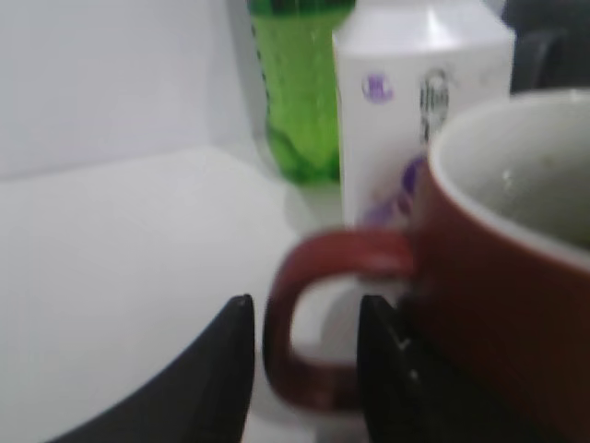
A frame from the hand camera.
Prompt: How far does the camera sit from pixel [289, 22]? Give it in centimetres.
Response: 20.4 cm

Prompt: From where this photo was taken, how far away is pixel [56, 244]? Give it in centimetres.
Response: 22.6 cm

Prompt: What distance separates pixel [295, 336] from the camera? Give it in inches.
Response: 6.3 in

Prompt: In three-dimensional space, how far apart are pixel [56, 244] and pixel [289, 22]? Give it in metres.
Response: 0.155 m

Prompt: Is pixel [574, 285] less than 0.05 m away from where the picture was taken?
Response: No

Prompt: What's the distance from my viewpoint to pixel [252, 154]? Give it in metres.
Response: 0.290 m

